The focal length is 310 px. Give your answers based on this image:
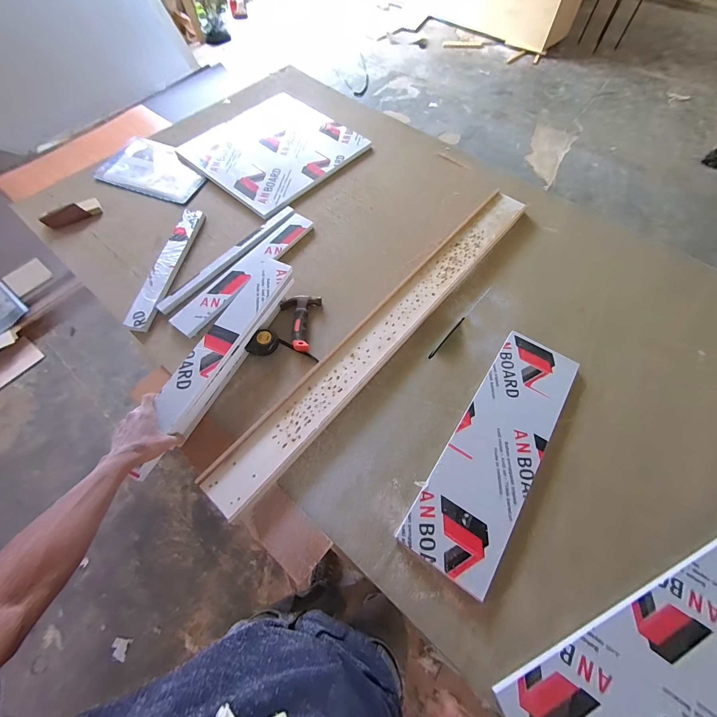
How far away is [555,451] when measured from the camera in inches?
26.12

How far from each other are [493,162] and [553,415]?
2.21 meters

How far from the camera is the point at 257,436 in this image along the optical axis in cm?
65.9

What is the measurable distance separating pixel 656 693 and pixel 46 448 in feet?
6.73

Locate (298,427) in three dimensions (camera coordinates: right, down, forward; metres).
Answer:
(-0.129, 0.147, 0.674)

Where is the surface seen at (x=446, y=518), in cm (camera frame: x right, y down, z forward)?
(16.6, 30.3, 59.6)

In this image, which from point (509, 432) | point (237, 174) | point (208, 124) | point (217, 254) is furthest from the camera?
point (208, 124)

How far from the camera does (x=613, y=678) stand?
487 mm

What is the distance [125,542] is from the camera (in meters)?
1.24

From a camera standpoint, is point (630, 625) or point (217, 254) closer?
point (630, 625)

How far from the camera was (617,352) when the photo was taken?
758mm

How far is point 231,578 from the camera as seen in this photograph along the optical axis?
1.20 m

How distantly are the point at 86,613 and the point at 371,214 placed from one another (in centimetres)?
170.3

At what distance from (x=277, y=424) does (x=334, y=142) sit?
1.00 m

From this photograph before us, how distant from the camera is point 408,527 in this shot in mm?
588

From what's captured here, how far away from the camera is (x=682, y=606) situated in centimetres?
53.0

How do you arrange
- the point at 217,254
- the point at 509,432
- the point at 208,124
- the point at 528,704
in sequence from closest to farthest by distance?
the point at 528,704, the point at 509,432, the point at 217,254, the point at 208,124

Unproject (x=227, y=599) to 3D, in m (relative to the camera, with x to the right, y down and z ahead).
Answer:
(-0.488, 0.895, 1.168)

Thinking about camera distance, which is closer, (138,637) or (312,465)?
(312,465)

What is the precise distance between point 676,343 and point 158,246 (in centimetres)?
142.4

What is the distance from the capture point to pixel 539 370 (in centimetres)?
73.3

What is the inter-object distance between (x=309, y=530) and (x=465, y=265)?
751mm
